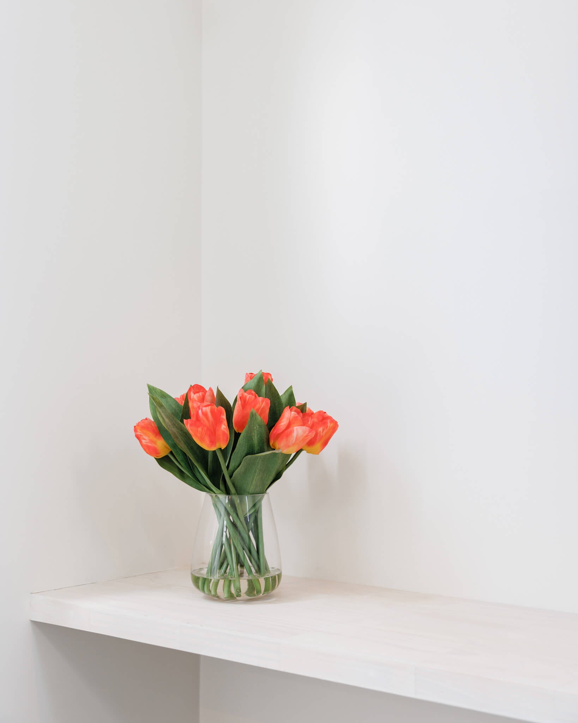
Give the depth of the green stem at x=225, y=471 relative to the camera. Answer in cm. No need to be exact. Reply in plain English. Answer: Relative to the camera, the green stem at x=225, y=471 sits at a depth of 163 cm.
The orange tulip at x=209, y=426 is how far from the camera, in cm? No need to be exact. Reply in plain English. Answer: The distance between the lens and the orange tulip at x=209, y=426 is 158 cm.
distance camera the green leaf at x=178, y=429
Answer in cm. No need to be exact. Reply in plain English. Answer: The camera sees the green leaf at x=178, y=429 at a depth of 165 cm.
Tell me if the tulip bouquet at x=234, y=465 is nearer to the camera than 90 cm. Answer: Nope
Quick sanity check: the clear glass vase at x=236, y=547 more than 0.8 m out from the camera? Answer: Yep
